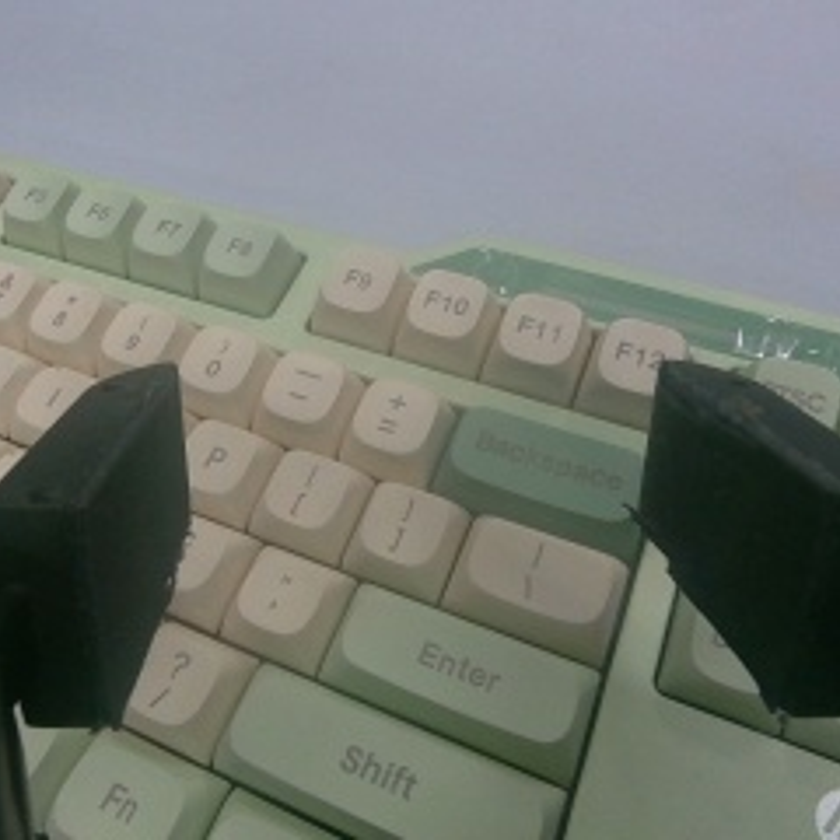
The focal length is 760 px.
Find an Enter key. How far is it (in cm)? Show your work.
Location: (460, 666)
Endpoints: (340, 624), (586, 734)
Size in the image = √((586 - 340)² + (734 - 624)²) = 269 px
Physical size ≈ 4.0 cm
Depth = focal length × physical size / size in the image = 760 × 4.0 / 269 = 11.3 cm
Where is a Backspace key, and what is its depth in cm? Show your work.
Location: (533, 470)
Endpoints: (531, 522), (560, 432)
Size in the image = √((560 - 531)² + (522 - 432)²) = 95 px
Physical size ≈ 1.7 cm
Depth = focal length × physical size / size in the image = 760 × 1.7 / 95 = 13.6 cm
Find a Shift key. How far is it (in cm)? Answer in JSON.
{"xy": [383, 764], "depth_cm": 10.9}
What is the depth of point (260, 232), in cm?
16.4
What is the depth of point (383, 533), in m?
0.129
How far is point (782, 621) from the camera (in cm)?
7.4
